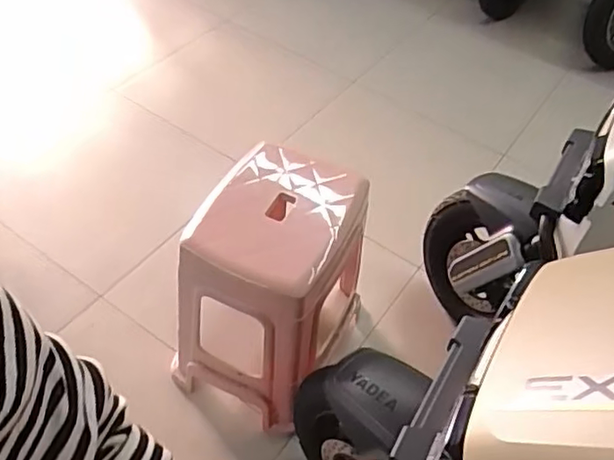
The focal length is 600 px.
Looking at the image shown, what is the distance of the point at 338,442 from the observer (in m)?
1.077

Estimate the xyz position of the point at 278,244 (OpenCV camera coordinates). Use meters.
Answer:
(-0.051, 0.026, 1.069)

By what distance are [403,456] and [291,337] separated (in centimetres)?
37.1

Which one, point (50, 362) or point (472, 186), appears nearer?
point (50, 362)

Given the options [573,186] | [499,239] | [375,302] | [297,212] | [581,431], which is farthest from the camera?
[375,302]

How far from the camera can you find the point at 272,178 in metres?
1.183

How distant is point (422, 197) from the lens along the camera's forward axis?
6.894 feet

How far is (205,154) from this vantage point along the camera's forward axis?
1.994 metres

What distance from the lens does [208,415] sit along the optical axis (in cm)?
133.3

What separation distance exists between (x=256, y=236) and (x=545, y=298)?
0.514m

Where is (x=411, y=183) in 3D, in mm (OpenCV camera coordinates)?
(364, -160, 2103)

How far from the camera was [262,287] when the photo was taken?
3.348 feet

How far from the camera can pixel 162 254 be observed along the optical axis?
1665 mm

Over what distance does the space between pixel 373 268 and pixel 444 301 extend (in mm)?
201

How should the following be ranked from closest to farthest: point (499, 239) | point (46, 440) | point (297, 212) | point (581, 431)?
point (46, 440) → point (581, 431) → point (297, 212) → point (499, 239)

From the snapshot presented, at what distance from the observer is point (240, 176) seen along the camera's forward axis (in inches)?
45.79

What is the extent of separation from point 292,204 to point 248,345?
27.6 centimetres

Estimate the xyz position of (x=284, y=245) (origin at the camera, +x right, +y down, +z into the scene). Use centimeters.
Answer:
(-4.0, 2.7, 106.7)

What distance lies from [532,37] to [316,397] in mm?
2153

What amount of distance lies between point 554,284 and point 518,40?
215.1 cm

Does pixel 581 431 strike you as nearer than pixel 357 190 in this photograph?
Yes

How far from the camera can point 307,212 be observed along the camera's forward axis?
112.8 cm

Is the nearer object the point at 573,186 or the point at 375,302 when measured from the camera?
the point at 573,186
